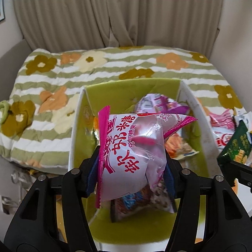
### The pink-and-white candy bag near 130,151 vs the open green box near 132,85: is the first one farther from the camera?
Nope.

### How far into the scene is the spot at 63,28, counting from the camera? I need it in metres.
0.790 m.

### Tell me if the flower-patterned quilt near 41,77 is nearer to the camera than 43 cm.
Nope.

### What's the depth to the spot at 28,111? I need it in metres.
0.560 m.

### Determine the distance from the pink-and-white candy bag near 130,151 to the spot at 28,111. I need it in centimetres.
77.7 cm.

